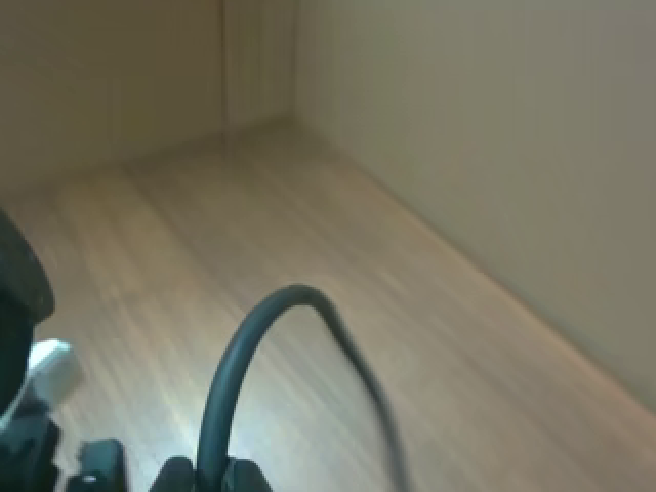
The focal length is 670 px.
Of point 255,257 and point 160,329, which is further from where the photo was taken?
point 255,257

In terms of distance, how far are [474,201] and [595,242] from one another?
0.14 m

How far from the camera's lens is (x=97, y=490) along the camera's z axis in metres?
0.27

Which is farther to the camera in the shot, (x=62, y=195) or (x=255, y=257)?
(x=62, y=195)

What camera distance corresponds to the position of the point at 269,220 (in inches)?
31.94

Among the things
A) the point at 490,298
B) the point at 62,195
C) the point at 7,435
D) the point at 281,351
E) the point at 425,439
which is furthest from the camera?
the point at 62,195

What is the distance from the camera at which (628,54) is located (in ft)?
1.81

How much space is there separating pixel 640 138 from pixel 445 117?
217 millimetres

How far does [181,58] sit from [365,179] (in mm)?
288

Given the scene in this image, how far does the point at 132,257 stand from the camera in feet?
2.44

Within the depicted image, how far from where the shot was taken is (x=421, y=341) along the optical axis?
26.69 inches

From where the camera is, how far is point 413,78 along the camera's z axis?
0.77 m

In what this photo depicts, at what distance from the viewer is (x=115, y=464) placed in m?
0.29

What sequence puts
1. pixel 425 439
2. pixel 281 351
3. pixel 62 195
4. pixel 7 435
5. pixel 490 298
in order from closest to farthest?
pixel 7 435
pixel 425 439
pixel 281 351
pixel 490 298
pixel 62 195

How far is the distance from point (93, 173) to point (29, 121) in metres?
0.12

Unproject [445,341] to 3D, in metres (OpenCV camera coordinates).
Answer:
(0.112, 0.094, 0.680)

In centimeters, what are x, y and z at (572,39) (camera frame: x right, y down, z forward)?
(19.8, -17.0, 58.8)

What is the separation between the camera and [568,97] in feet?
2.00

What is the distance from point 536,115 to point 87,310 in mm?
480

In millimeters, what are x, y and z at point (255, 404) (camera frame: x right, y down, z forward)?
(-68, 145, 603)

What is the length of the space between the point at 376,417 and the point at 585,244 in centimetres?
24.6

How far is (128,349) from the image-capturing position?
63.9cm

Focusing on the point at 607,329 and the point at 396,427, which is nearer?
the point at 396,427
